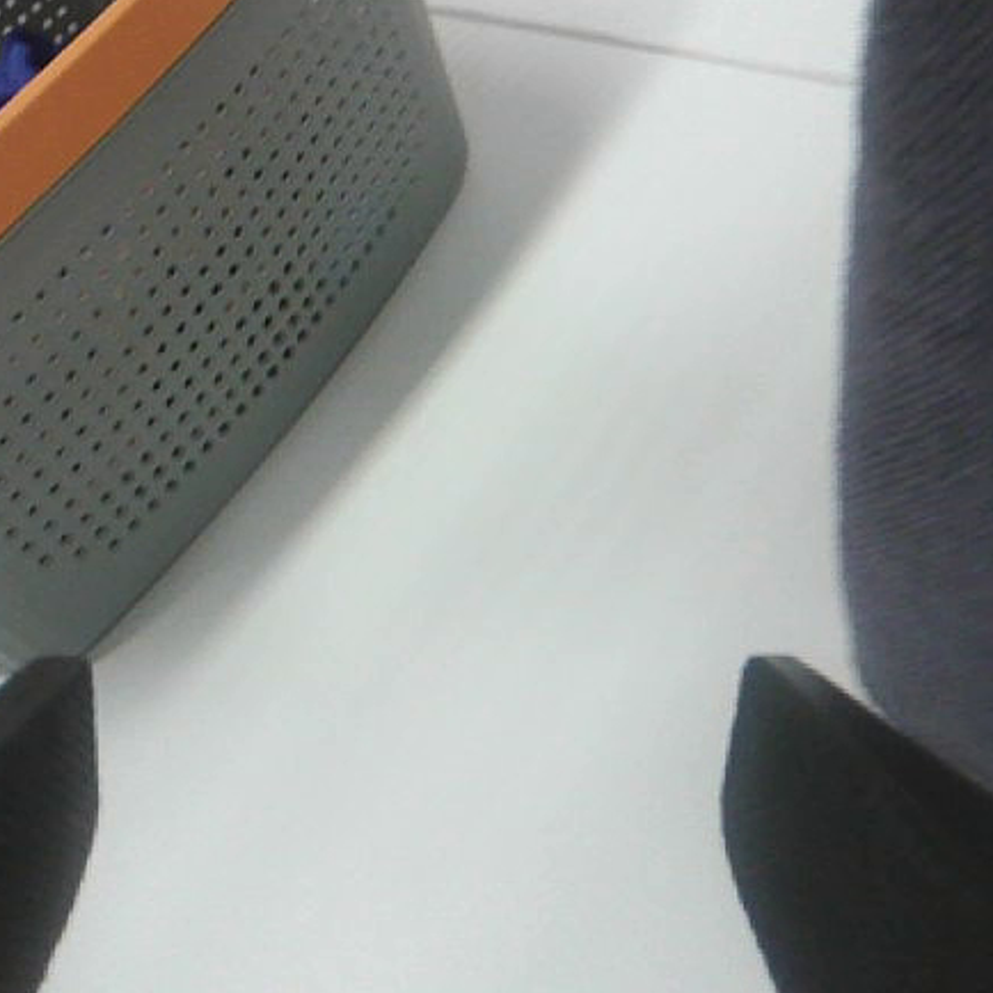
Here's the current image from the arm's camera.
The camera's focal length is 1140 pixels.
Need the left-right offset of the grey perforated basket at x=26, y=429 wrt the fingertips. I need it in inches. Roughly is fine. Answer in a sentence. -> The sideways correction needed to align the end effector with the grey perforated basket is 5in left.
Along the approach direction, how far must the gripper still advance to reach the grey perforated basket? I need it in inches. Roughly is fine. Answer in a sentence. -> Projected onto the approach axis, the distance from the fingertips to the grey perforated basket comes to 10in.
